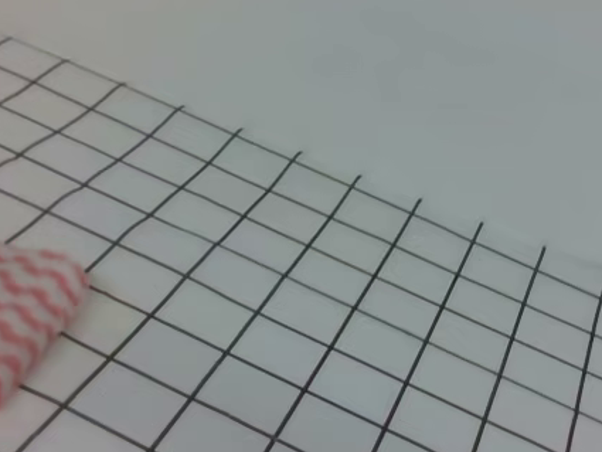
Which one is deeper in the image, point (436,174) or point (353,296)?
Between point (353,296) and point (436,174), the object deeper in the scene is point (436,174).

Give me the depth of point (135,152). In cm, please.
From the lens, point (135,152) is about 57.3 cm away.

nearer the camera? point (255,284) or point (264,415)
Of point (255,284) and point (264,415), the lower depth value goes to point (264,415).

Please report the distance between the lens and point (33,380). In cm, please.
The distance between the camera and point (33,380) comes out to 40.2 cm.

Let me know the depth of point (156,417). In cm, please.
Along the camera's viewing axis, point (156,417) is 40.6 cm out.

